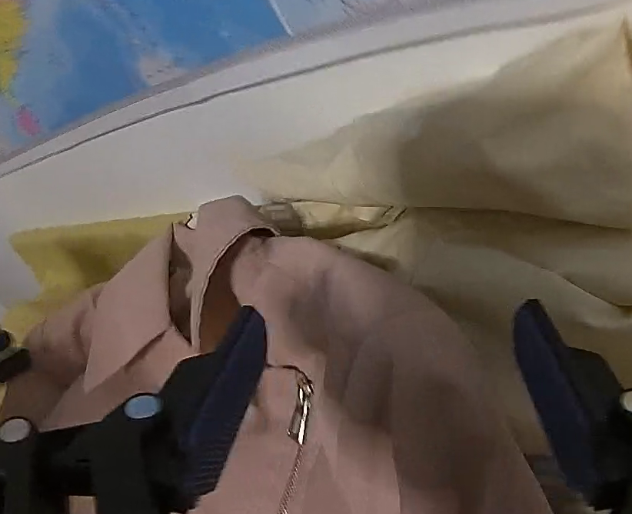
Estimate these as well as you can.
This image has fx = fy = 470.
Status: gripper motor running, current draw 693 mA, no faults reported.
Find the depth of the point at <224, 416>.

Roughly 8.8 cm from the viewpoint.

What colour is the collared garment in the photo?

The collared garment is a dusty pink.

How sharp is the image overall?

Somewhat soft and grainy

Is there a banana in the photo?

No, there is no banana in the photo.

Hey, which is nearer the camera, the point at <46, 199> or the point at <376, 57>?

The point at <376, 57>, by the look of it.

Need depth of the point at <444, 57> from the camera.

Looks like 18.8 cm.

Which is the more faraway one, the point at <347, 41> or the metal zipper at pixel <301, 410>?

I'd go with the metal zipper at pixel <301, 410>.

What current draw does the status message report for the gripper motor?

The reported current draw is 693 mA.

